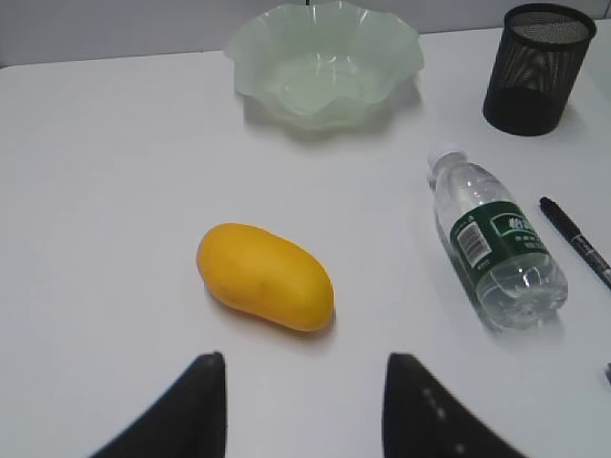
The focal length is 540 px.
Q: lateral offset of the mango from the end effector's fingertips. Report lengths in millimetres. Just the number. Count right as positive.
Answer: -31
Moving forward 400 millimeters along where it's aimed, does the hand stay short of the mango? True or false?
Answer: false
Give the distance from the end effector fingertips to the pen. Report lengths in millimetres. Just the number.
Answer: 424
Based on this wrist cam shot, is the bottle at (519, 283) left of where the TCP is now? True or false?
Answer: false
How much distance separates the camera from the bottle (millimetres)? Just the number.
Answer: 380
